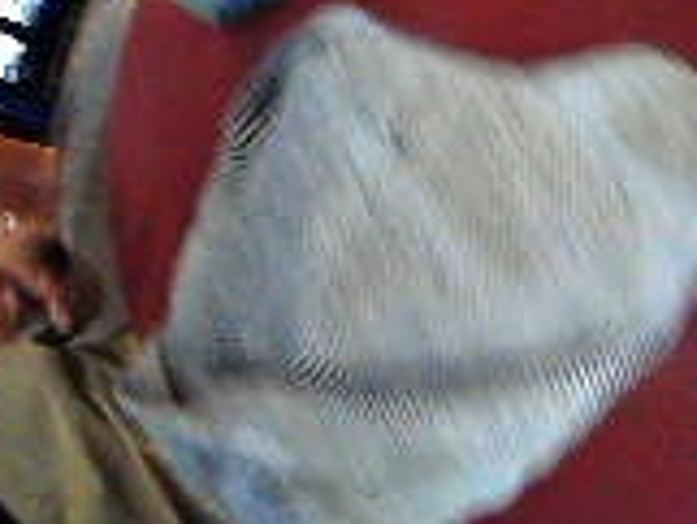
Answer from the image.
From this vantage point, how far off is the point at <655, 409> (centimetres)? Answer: Approximately 8.3 cm.
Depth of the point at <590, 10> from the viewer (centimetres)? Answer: I'd say 7.9 cm.
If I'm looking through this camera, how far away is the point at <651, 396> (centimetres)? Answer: Around 8.3 cm.
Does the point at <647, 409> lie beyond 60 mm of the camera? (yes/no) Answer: yes
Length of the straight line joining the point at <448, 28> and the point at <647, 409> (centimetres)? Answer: Estimated: 16.5 cm.
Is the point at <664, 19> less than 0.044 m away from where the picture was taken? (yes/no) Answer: no
